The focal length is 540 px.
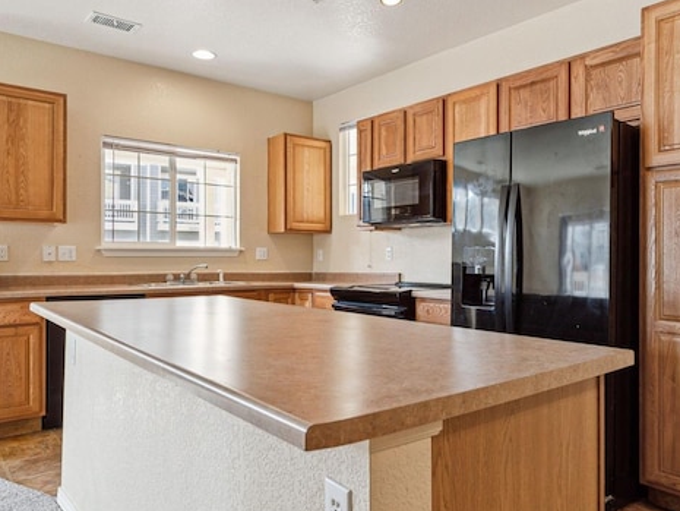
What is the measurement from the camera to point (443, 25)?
358 cm

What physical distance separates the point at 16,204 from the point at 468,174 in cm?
300

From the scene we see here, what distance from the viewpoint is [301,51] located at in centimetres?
409

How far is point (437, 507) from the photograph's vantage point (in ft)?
2.83

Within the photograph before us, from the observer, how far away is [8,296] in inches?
134

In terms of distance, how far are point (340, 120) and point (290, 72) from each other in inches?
28.2

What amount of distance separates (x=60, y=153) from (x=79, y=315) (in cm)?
254

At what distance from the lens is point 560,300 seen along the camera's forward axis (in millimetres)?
2459

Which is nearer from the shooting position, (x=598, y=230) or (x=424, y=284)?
(x=598, y=230)

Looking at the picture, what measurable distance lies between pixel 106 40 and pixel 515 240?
3194mm

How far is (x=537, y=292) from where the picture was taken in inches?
101

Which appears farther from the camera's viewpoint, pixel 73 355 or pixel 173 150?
pixel 173 150

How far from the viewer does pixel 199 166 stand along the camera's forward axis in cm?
482

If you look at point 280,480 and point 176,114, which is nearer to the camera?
point 280,480

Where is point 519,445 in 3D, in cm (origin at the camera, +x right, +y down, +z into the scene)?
(35, 36, 101)

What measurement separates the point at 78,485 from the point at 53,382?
1.51m

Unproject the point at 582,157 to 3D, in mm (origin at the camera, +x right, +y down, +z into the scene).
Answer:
(1116, -450, 2404)

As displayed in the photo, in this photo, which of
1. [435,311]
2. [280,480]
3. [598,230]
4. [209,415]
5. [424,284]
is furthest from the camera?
[424,284]

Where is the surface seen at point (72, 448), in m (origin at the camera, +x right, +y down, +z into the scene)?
(-1.14, 0.82, 2.37)

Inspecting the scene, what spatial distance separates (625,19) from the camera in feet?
9.70

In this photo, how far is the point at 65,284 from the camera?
404cm

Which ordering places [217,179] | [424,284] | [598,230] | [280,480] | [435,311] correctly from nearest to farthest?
[280,480]
[598,230]
[435,311]
[424,284]
[217,179]

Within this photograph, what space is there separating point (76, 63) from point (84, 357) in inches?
109
